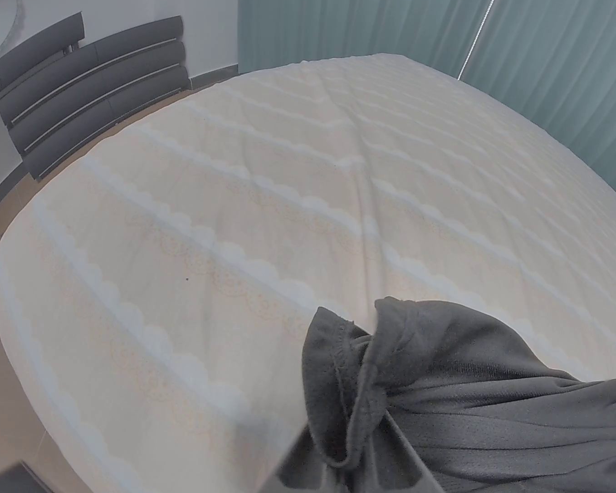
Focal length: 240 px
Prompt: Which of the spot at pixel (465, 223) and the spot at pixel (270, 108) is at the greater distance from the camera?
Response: The spot at pixel (270, 108), it's more distant.

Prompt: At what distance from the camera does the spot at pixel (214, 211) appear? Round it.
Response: Close to 19 centimetres.

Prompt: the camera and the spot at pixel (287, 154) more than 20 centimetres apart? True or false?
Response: true

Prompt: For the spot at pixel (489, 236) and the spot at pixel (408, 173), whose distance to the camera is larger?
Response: The spot at pixel (408, 173) is the farther one.

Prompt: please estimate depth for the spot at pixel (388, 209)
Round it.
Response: About 21 centimetres.

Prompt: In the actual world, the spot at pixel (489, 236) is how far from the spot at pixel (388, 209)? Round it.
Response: Roughly 12 centimetres in a straight line.

